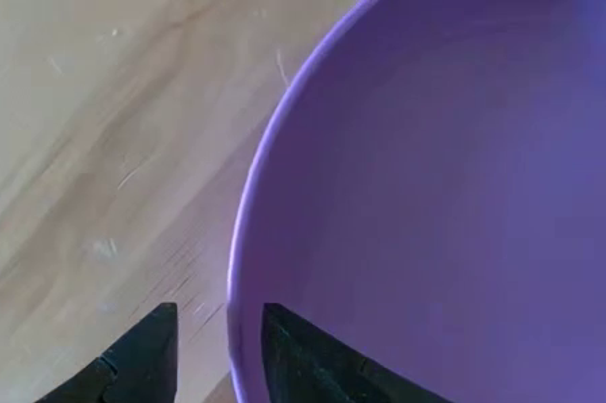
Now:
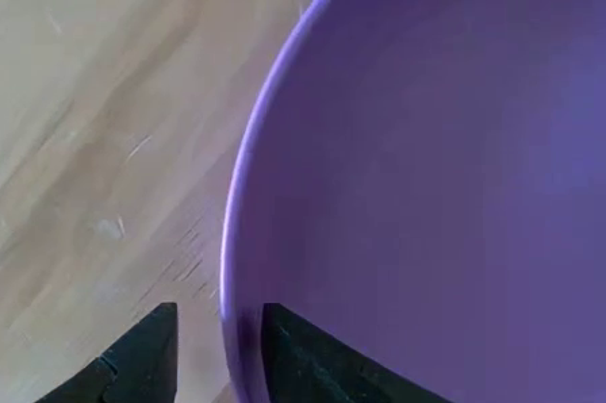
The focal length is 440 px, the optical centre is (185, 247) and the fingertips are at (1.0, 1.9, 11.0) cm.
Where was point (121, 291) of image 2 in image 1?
[114, 305]
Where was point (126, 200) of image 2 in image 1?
[118, 225]
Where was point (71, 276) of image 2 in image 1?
[67, 292]
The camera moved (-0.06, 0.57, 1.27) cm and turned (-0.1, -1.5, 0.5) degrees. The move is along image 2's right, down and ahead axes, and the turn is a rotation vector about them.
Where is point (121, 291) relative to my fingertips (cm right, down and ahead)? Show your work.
In image 1: (114, 305)
Lens distortion: small
Without the rotation = (114, 305) rotated by (0.1, 1.5, -0.5) degrees = (126, 305)
Parallax in y = 305 - 291 = 14 px
Pixels from centre = 305 - 247 = 58 px
Depth = (focal length * move down - pixels from centre * move ahead) / parallax = (440 * 0.57 - 58 * 1.27) / 14 = (250.8 - 73.66) / 14 = 177.14 / 14 = 12.7 cm
Right of the camera = (x - centre x) * depth / focal length = (121 - 185) * 12.7 / 440 = -1.8 cm
Down from the camera = (y - centre y) * depth / focal length = (291 - 247) * 12.7 / 440 = 1.3 cm
From the fingertips = (right, down, depth) - fingertips = (-1.8, 1.3, 12.7) - (1.0, 1.9, 11.0) = (-2.8, -0.6, 1.7) cm
Between the fingers? no
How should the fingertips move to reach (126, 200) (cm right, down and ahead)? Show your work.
In image 1: (118, 225)
Lens distortion: small
Without the rotation = (118, 225) rotated by (0.1, 1.5, -0.5) degrees = (130, 225)
Parallax in y = 225 - 200 = 25 px
Pixels from centre = 225 - 247 = -22 px
Depth = (focal length * move down - pixels from centre * move ahead) / parallax = (440 * 0.57 - (-22) * 1.27) / 25 = (250.8 - (-27.94)) / 25 = 278.74 / 25 = 11.1 cm
Right of the camera = (x - centre x) * depth / focal length = (126 - 185) * 11.1 / 440 = -1.5 cm
Down from the camera = (y - centre y) * depth / focal length = (200 - 247) * 11.1 / 440 = -1.2 cm
From the fingertips = (right, down, depth) - fingertips = (-1.5, -1.2, 11.1) - (1.0, 1.9, 11.0) = (-2.5, -3.1, 0.1) cm
Between the fingers? no
